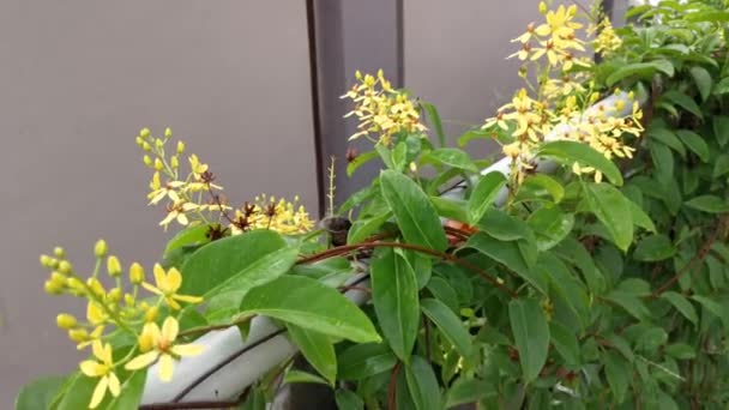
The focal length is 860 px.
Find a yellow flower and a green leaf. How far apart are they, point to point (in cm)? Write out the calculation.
Yellow flower: pixel (162, 348), depth ≈ 50.0 cm
Green leaf: pixel (311, 308), depth ≈ 56.8 cm
Offset across the image ≈ 8.3 cm
Depth offset = 56.8 - 50.0 = 6.8 cm
Distance = √(offset across the image² + depth offset²) = √(8.3² + 6.8²) = 10.7 cm
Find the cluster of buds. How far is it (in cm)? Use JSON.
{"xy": [178, 181], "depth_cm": 74.3}
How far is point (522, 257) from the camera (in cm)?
73.8
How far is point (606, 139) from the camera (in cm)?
81.7
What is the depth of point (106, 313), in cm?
50.7
